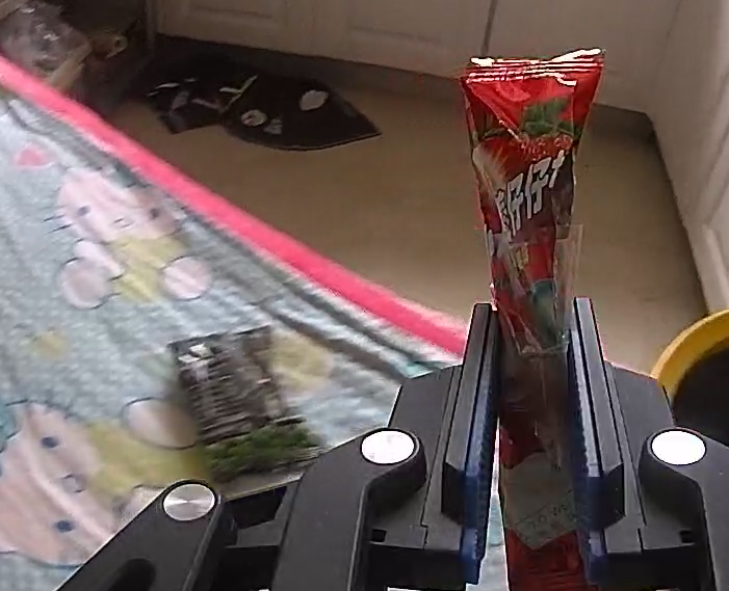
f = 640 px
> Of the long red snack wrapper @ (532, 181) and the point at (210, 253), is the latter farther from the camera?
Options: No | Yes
Yes
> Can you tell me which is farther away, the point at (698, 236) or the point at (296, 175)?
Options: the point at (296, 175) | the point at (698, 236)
the point at (296, 175)
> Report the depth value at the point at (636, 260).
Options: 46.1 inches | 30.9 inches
46.1 inches
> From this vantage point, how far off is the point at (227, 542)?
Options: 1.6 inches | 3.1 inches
3.1 inches
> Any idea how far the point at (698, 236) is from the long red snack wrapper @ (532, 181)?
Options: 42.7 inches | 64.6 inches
42.7 inches
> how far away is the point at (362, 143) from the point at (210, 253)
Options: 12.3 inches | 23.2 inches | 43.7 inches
43.7 inches
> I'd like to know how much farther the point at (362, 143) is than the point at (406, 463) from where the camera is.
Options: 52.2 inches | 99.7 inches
52.2 inches
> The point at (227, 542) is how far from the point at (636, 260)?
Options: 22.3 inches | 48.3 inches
48.3 inches
